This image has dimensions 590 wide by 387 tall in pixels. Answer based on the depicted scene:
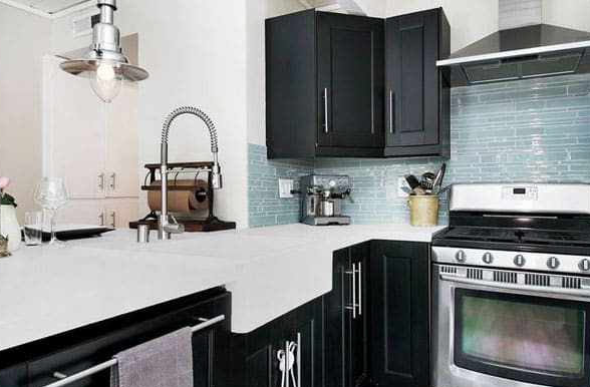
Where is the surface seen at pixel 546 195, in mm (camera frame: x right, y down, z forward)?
(1366, 9, 2388)

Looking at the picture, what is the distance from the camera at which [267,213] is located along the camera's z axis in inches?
104

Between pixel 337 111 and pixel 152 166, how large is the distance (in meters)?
1.10

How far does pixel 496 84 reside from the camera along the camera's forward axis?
2733mm

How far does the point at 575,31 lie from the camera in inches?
89.3

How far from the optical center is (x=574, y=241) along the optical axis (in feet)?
6.53

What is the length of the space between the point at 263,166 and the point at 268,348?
136 cm

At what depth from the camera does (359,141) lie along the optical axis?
264 centimetres

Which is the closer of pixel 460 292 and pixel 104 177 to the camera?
pixel 460 292

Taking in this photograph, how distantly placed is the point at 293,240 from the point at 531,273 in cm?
109

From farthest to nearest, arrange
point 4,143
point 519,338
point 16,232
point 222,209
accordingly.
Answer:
point 4,143 → point 222,209 → point 519,338 → point 16,232

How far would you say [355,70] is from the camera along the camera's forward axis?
8.64 feet

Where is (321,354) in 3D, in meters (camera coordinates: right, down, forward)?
(0.11, 0.67, 1.83)

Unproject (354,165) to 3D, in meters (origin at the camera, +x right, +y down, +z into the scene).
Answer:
(0.42, -0.19, 3.12)

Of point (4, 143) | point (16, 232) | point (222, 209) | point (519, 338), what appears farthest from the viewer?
point (4, 143)

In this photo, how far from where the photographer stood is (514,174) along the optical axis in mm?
2667

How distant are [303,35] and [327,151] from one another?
0.68 meters

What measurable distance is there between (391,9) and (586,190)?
1705 millimetres

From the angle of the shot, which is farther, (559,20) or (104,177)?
(104,177)

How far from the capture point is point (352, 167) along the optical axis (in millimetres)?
3132

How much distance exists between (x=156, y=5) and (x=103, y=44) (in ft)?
4.07

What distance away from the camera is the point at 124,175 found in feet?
12.0

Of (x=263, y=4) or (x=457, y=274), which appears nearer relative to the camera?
(x=457, y=274)
